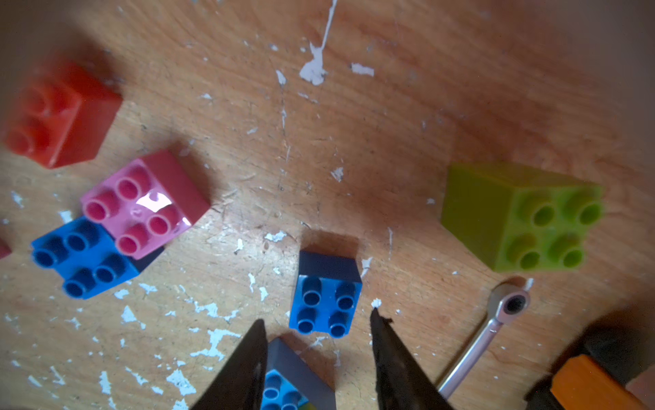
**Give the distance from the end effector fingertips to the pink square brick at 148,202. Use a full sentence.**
The separation between the fingertips and the pink square brick at 148,202 measures 8.6cm.

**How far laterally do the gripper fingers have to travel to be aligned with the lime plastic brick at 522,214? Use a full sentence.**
I need to move sideways to line up with the lime plastic brick at 522,214, and the move is 7.0cm to the right.

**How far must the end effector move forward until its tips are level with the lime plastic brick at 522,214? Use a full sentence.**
The fingertips would draw even with the lime plastic brick at 522,214 after a forward move of 0.8cm.

